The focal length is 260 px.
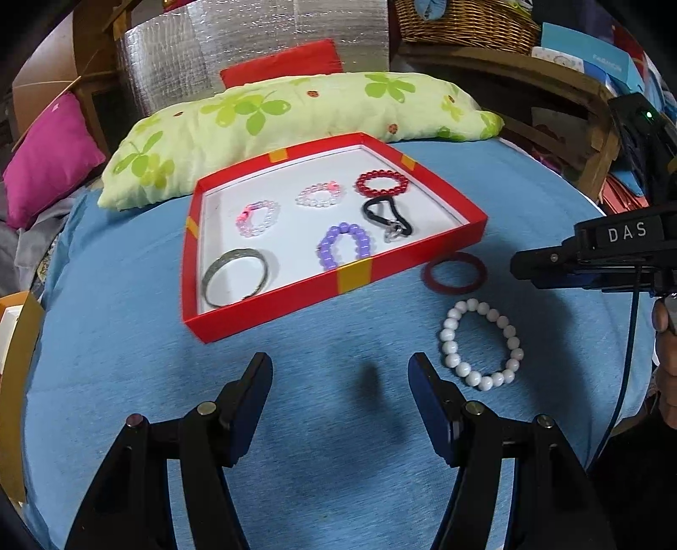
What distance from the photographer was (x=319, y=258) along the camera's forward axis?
21.8cm

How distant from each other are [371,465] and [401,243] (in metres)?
0.175

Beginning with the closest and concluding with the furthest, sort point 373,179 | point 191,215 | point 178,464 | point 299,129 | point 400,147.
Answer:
point 178,464 < point 191,215 < point 373,179 < point 299,129 < point 400,147

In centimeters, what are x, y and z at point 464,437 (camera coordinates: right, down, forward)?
(3.9, 4.6, 6.4)

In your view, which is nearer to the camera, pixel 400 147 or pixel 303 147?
pixel 303 147

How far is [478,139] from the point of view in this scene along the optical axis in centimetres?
42.6

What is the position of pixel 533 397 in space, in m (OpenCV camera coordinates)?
(0.133, 0.073, 0.129)

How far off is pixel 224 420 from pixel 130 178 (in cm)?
42.7

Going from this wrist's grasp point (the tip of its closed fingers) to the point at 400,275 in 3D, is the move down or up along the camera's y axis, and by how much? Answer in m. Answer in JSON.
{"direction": "up", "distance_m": 0.047}

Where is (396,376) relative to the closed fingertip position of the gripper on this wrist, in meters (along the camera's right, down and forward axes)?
(0.036, 0.019, 0.022)

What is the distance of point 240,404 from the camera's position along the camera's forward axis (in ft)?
0.257

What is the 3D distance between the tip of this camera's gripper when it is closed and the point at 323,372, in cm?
3.4

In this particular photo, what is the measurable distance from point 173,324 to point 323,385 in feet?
0.461

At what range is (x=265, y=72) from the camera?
611 mm

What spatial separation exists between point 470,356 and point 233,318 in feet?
0.533

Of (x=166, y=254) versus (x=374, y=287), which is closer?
(x=374, y=287)

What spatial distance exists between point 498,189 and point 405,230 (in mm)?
198

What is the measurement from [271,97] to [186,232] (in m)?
0.266

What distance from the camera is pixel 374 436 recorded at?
132 millimetres

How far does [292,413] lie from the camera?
0.144m

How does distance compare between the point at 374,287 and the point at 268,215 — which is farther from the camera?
the point at 268,215

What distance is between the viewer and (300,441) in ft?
0.436

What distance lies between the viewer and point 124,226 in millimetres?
329

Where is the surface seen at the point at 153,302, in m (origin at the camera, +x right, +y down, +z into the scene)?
(-0.182, 0.012, 0.209)

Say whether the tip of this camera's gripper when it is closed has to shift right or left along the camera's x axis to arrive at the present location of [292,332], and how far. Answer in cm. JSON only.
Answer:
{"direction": "left", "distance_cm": 3.2}

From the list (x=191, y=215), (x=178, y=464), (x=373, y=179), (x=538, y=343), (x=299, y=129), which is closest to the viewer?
(x=178, y=464)

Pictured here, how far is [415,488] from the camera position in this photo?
110 mm
